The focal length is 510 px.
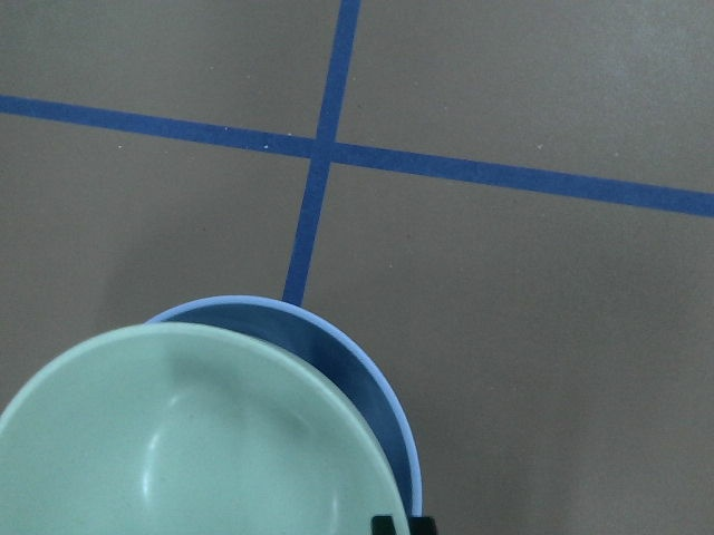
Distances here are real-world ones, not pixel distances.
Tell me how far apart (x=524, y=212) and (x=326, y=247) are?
0.302 ft

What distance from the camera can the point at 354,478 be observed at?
185mm

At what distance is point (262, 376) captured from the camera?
0.610 ft

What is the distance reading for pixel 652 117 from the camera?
22.4cm

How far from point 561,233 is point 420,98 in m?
0.090

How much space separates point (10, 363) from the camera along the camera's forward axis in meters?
0.269

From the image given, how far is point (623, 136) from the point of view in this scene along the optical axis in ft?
0.740

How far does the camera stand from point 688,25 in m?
0.225

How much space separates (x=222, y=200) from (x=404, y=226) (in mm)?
92

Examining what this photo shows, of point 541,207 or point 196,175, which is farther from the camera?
point 196,175

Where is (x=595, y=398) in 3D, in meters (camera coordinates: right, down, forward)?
(0.101, 0.057, 0.219)

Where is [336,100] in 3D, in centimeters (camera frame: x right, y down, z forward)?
(-1.0, -8.0, 25.0)

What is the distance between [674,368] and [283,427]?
0.533ft

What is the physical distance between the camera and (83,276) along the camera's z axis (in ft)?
0.872

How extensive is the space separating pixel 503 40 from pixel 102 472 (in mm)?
248

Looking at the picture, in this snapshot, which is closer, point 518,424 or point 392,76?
point 518,424

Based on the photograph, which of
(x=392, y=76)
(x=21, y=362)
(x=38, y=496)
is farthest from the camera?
(x=21, y=362)

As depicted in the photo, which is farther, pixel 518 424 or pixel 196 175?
pixel 196 175

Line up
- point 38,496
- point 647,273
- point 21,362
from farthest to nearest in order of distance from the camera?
1. point 21,362
2. point 647,273
3. point 38,496

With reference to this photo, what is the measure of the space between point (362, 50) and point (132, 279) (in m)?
0.162

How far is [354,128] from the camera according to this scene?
0.248m

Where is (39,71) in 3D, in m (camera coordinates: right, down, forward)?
(-0.175, -0.107, 0.282)

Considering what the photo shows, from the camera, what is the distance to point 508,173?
0.233 metres
